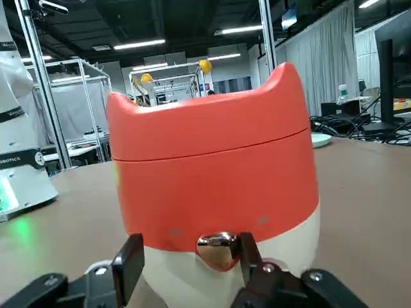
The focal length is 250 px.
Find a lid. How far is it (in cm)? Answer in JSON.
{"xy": [213, 122], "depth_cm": 14.3}
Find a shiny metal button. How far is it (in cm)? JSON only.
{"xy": [217, 248], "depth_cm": 15.1}
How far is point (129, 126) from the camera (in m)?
0.16
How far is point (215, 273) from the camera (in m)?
0.16
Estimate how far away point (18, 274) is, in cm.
33.4
